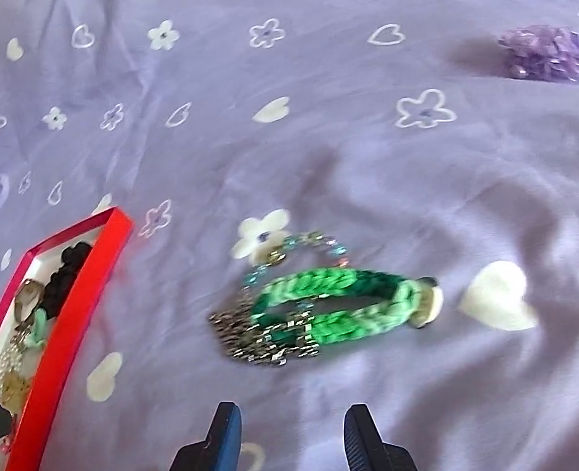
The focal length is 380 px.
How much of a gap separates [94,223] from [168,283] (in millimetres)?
172

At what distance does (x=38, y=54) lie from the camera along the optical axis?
455mm

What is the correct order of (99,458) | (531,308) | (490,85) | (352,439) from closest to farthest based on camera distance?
1. (352,439)
2. (531,308)
3. (99,458)
4. (490,85)

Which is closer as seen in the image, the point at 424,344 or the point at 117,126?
the point at 424,344

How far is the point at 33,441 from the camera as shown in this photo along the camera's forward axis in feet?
0.667

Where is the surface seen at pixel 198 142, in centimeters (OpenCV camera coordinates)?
(-9.0, -9.7, 37.2)

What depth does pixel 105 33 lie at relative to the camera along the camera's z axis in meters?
0.447

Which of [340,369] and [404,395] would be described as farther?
[340,369]

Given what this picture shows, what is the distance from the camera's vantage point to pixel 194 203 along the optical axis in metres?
0.309

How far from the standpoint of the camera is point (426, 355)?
14.4cm

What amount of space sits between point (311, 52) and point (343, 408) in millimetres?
356

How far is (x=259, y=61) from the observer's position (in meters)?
0.409

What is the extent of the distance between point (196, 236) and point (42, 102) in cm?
46.7

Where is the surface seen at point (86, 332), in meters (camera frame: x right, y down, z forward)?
(-0.168, 0.073, 0.277)

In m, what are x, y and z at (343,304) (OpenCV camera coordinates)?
(0.025, 0.031, 0.170)

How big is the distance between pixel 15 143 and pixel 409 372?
0.727 metres

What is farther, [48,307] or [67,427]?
[48,307]

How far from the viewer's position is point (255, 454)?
0.464 feet

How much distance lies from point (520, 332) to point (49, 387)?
30.7 cm

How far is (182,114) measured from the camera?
1.383 feet

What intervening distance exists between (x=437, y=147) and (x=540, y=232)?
0.087m

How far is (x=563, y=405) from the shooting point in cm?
10.1

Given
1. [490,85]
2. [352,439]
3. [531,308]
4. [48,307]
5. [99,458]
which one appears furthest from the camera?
[48,307]
